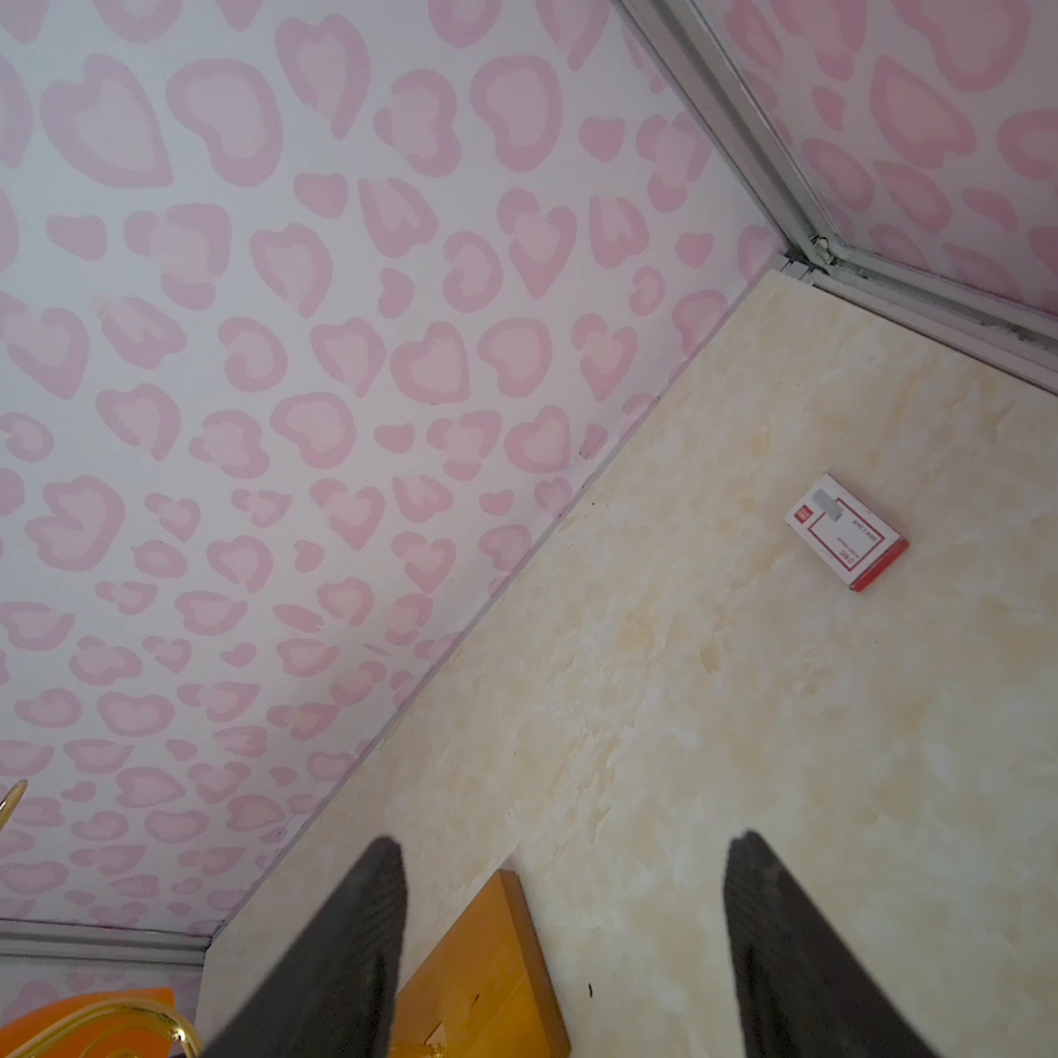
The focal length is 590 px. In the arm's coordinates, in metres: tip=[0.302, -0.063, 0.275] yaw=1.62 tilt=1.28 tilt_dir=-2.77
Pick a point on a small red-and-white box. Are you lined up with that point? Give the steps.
Small red-and-white box: pixel (859, 545)
Spot straight below the gripper: (1053, 978)
Offset right in the picture ≈ -0.008 m
Offset up in the picture ≈ 0.200 m
Picture right, in the arm's axes = (cos(yaw), sin(yaw)) = (cos(1.62), sin(1.62)) = (-0.049, 0.999)
Picture up, in the arm's axes = (-sin(yaw), cos(yaw)) = (-0.999, -0.049)
Move = offset right * picture right + offset up * picture up = -0.008 * (-0.049, 0.999) + 0.200 * (-0.999, -0.049) = (-0.199, -0.018) m
New position = tip + move = (0.302, -0.063) + (-0.199, -0.018) = (0.103, -0.081) m
Length of the move = sqrt((-0.199)^2 + (-0.018)^2) = 0.200 m
Lined up (within 0.02 m)? 0.200 >= 0.02, so no
